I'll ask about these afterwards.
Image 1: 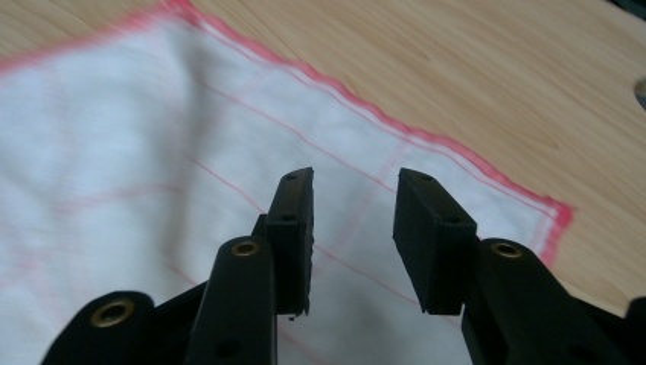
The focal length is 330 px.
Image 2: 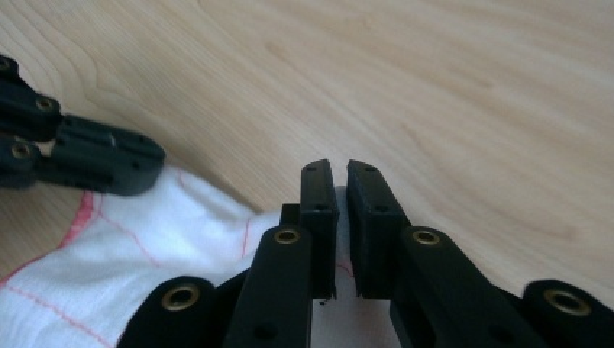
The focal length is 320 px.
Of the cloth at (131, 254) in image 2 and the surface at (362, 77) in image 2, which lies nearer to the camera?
It looks like the cloth at (131, 254) in image 2 is nearer.
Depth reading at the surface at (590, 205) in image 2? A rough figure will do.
Close to 15 cm.
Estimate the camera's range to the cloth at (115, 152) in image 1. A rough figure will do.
Approximately 16 cm.
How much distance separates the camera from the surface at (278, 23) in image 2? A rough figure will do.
It's 24 cm away.
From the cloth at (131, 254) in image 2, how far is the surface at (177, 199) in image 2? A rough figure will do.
Around 4 cm, point to point.
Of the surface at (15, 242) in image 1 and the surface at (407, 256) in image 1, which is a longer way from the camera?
The surface at (15, 242) in image 1, I'd say.
